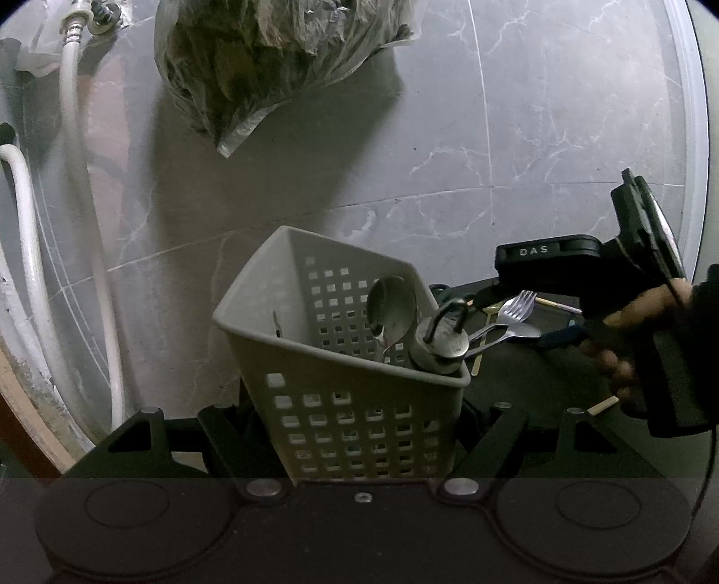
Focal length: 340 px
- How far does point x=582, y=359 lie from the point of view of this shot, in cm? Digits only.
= 29.8
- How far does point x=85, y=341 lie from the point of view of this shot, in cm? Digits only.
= 35.4
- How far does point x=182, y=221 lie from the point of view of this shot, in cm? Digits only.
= 34.3
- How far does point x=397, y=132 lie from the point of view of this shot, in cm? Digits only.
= 36.7
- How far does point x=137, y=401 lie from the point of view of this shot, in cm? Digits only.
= 42.0
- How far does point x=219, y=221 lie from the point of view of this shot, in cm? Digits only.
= 35.7
